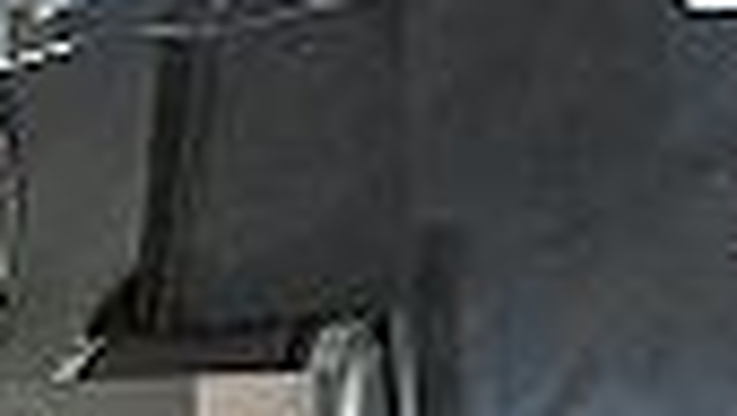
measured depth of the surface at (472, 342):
0.42 metres
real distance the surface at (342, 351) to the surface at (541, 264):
0.13 metres
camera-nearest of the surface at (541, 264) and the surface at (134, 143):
the surface at (541, 264)
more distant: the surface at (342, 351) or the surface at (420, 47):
the surface at (420, 47)
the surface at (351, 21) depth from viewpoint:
0.56 metres
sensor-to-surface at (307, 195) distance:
0.52 metres
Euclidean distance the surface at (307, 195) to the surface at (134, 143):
0.14 metres
